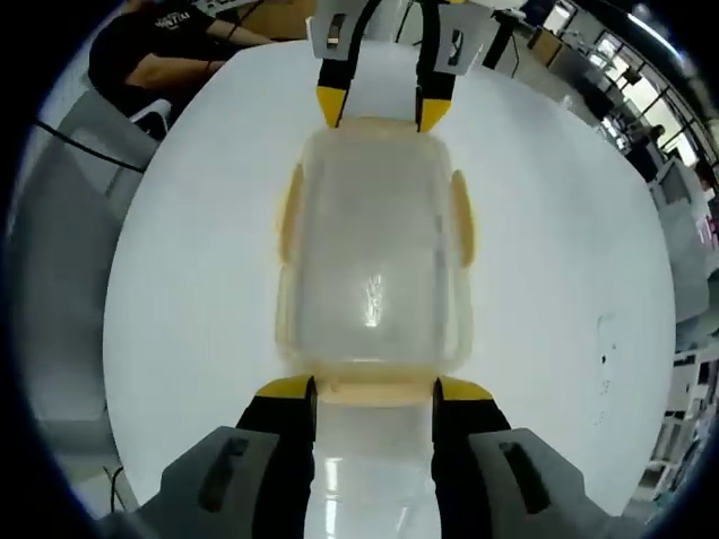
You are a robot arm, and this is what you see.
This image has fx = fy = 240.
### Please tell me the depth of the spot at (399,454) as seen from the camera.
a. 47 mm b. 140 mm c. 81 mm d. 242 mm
b

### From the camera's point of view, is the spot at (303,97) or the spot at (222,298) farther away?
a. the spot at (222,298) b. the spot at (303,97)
b

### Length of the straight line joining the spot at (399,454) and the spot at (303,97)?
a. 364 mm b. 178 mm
a

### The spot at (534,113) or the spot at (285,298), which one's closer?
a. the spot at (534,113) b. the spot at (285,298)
b

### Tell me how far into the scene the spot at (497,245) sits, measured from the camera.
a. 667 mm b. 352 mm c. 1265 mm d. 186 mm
d

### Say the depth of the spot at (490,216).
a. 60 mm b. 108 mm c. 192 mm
c

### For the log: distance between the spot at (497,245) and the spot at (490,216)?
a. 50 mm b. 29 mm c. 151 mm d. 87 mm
b

